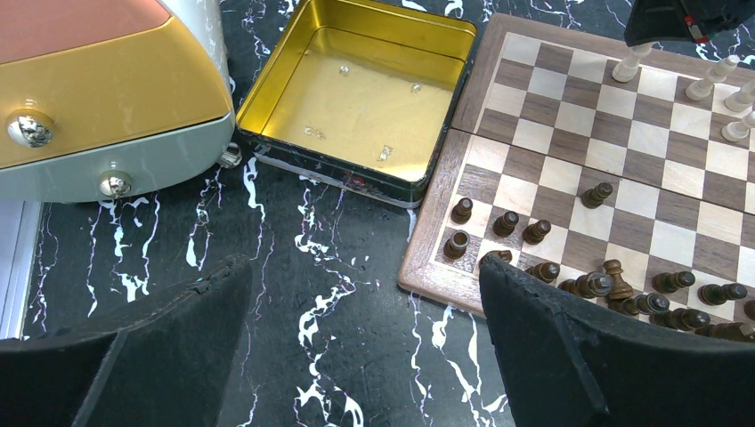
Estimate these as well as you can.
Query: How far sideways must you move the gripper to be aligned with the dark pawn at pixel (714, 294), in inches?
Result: right: 9.7 in
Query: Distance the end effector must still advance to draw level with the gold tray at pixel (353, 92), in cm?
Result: 25.8 cm
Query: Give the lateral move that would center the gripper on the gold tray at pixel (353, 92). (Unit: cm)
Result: left: 1.5 cm
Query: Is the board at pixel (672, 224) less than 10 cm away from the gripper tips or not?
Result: no
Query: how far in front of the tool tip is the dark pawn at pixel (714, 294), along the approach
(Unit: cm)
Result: 4.9 cm
